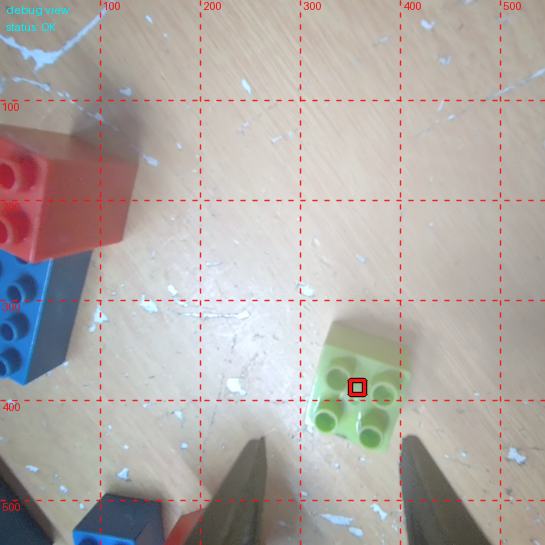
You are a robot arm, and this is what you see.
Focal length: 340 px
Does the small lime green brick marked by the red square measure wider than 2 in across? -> Nope
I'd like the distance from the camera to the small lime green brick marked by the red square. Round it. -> About 5 in
